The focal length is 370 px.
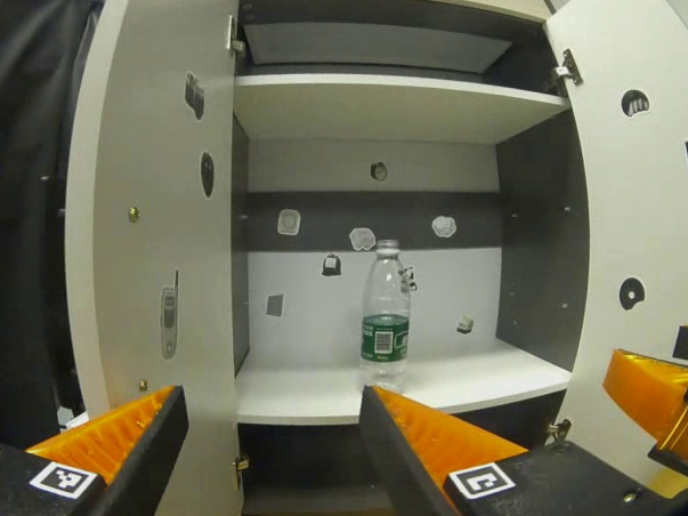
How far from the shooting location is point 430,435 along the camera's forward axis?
0.356 feet

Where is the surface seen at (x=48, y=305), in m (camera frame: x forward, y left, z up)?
(0.561, 0.592, -0.126)

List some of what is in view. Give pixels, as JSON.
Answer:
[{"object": "clear plastic bottle", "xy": [386, 314]}]

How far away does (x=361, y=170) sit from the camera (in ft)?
2.067

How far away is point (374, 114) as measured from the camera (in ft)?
1.647

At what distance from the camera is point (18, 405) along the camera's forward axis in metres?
0.462

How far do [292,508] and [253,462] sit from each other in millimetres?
133

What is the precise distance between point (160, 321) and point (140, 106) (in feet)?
0.417

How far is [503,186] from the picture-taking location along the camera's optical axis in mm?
658

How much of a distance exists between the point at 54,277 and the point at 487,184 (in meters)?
0.901

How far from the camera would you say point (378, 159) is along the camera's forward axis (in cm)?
63.4

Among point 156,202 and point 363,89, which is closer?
point 156,202

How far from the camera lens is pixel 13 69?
0.379m

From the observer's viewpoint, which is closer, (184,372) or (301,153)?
(184,372)

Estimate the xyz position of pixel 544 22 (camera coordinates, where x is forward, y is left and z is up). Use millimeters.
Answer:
(401, -353, 406)

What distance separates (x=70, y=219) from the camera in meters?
0.107

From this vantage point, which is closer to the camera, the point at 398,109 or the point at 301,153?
the point at 398,109

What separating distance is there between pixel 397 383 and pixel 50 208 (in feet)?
2.403
